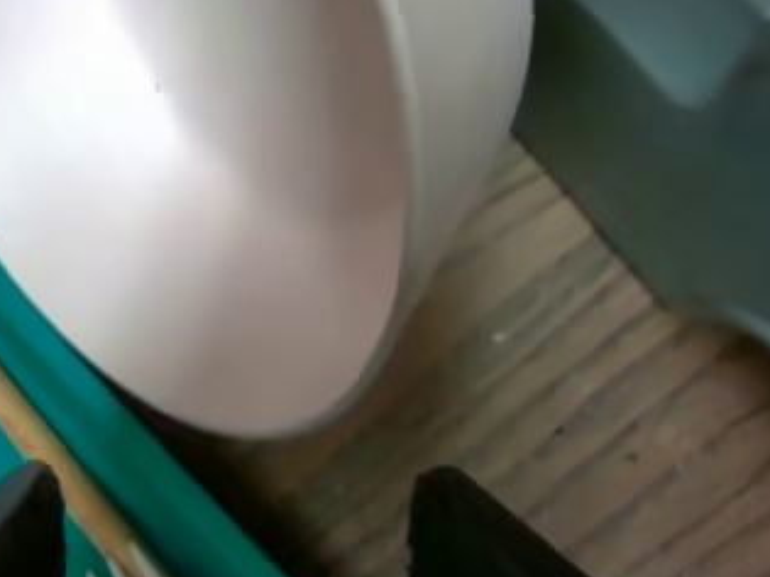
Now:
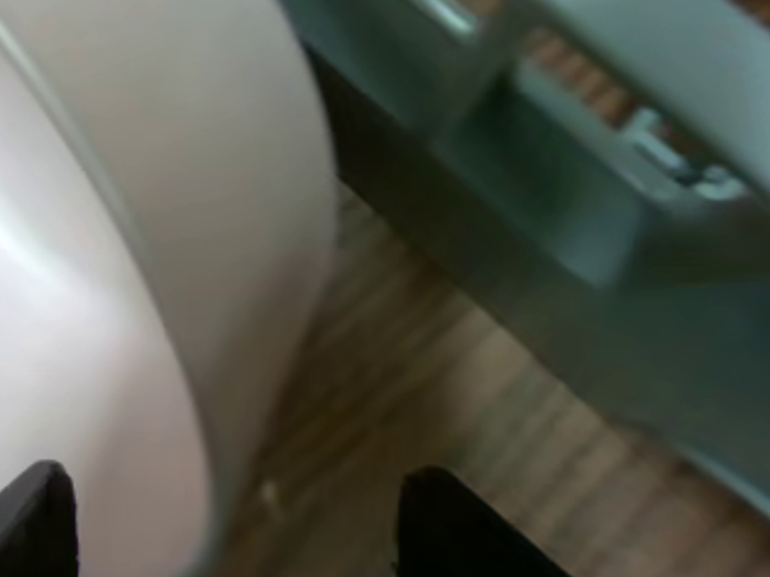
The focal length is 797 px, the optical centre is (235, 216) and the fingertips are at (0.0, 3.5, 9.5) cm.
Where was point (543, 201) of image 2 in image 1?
[652, 20]
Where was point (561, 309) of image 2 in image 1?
[643, 165]
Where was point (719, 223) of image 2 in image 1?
out of view
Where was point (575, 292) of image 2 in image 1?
[664, 123]
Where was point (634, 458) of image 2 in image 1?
[680, 339]
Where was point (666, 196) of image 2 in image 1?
out of view
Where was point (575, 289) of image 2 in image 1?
[665, 119]
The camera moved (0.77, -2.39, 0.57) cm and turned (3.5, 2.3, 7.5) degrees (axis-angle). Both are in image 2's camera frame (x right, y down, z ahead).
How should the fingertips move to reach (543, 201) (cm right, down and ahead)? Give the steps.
Match in image 1: (652, 20)
Lens distortion: small
Corrected for the turn = (652, 20) rotated by (-3.5, -2.3, -7.5) degrees = (582, 25)
Disparity in y = 25 - 201 = -176 px
Pixels from centre = 25 - 216 = -191 px
Depth = (focal length * move down - pixels from centre * move ahead) / disparity = (797 * (-2.39) - (-191) * 0.57) / (-176) = (-1904.83 - (-108.87)) / (-176) = -1795.96 / (-176) = 10.2 cm
Right of the camera = (x - centre x) * depth / focal length = (543 - 235) * 10.2 / 797 = 3.9 cm
Down from the camera = (y - centre y) * depth / focal length = (201 - 216) * 10.2 / 797 = -0.2 cm
From the fingertips = (right, down, depth) - fingertips = (3.9, -0.2, 10.2) - (0.0, 3.5, 9.5) = (3.9, -3.7, 0.7) cm
Between the fingers? no
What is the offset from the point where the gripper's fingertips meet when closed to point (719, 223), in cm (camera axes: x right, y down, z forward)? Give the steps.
Match in image 1: out of view, so can't triangulate
Depth ≈ 8.0 cm
Right of the camera = (x - centre x) * depth / focal length = (719 - 235) * 8.0 / 797 = 4.9 cm
Down from the camera = (y - centre y) * depth / focal length = (223 - 216) * 8.0 / 797 = 0.1 cm
From the fingertips = (right, down, depth) - fingertips = (4.9, 0.1, 8.0) - (0.0, 3.5, 9.5) = (4.9, -3.4, -1.5) cm
Between the fingers? no
